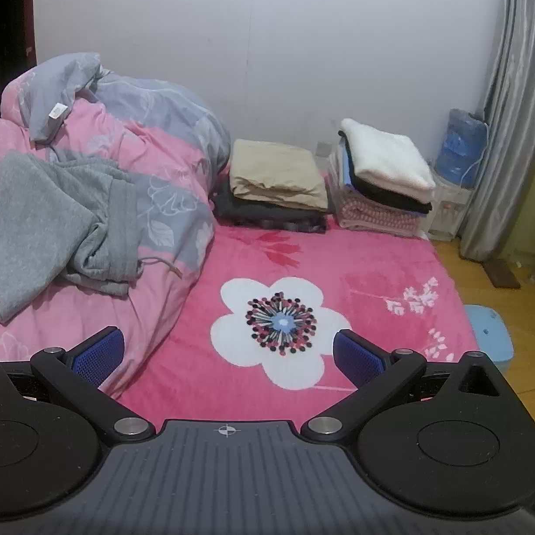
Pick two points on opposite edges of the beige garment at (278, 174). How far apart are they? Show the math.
Real size ~ 23.0 cm
Edge pixels: (230, 166), (324, 182)
Size in the image = sqrt((324 - 230)**2 + (182 - 166)**2) = 95 px
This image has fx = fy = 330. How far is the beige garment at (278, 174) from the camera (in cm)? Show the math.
Distance from the camera = focal length * real size / size in the image = 330 * 23.0 / 95 = 79.9 cm
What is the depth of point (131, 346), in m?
0.452
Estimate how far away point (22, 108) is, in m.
0.539
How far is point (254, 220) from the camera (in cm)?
78.1
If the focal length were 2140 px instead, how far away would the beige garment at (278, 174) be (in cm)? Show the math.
Distance from the camera = focal length * real size / size in the image = 2140 * 23.0 / 95 = 518.1 cm
